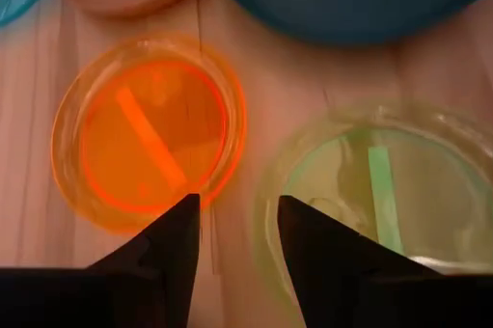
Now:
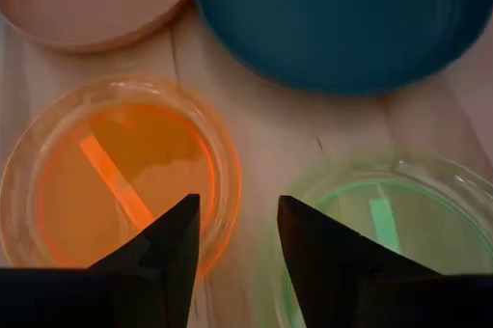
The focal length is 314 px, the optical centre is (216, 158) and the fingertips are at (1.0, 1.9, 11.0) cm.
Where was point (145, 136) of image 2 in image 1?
[169, 89]
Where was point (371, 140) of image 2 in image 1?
[379, 89]
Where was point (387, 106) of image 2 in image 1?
[399, 53]
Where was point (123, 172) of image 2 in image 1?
[150, 120]
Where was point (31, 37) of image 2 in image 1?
[80, 4]
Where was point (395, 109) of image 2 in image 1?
[407, 59]
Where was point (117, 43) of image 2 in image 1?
[148, 6]
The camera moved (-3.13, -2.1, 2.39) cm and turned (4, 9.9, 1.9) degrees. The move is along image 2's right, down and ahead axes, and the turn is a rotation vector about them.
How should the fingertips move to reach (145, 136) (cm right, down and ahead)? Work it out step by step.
Same point in image 1: (169, 89)
Lens distortion: small
Corrected for the turn = (169, 89) rotated by (-4, -9.9, -1.9) degrees = (110, 112)
Disparity in x = 110 − 145 = -35 px
Pixels from centre = 110 − 216 = -106 px
Depth = (focal length × move right − pixels from centre × move ahead) ÷ disparity = (314 × (-3.13) − (-106) × 2.39) ÷ (-35) = (-982.82 − (-253.34)) ÷ (-35) = -729.48 ÷ (-35) = 20.8 cm
Right of the camera = (x − centre x) × depth ÷ focal length = (145 − 216) × 20.8 ÷ 314 = -4.7 cm
Down from the camera = (y − centre y) × depth ÷ focal length = (136 − 158) × 20.8 ÷ 314 = -1.5 cm
From the fingertips = (right, down, depth) − fingertips = (-4.7, -1.5, 20.8) − (1.0, 1.9, 11.0) = (-5.7, -3.4, 9.8) cm
Between the fingers? no
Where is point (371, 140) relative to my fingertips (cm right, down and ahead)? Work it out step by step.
Same point in image 1: (379, 89)
Lens distortion: small
Corrected for the turn = (379, 89) rotated by (-4, -9.9, -1.9) degrees = (312, 112)
Disparity in x = 312 − 371 = -59 px
Pixels from centre = 312 − 216 = 96 px
Depth = (focal length × move right − pixels from centre × move ahead) ÷ disparity = (314 × (-3.13) − 96 × 2.39) ÷ (-59) = (-982.82 − 229.44) ÷ (-59) = -1212.26 ÷ (-59) = 20.5 cm
Right of the camera = (x − centre x) × depth ÷ focal length = (371 − 216) × 20.5 ÷ 314 = 10.1 cm
Down from the camera = (y − centre y) × depth ÷ focal length = (140 − 158) × 20.5 ÷ 314 = -1.2 cm
From the fingertips = (right, down, depth) − fingertips = (10.1, -1.2, 20.5) − (1.0, 1.9, 11.0) = (9.1, -3.1, 9.5) cm
Between the fingers? no
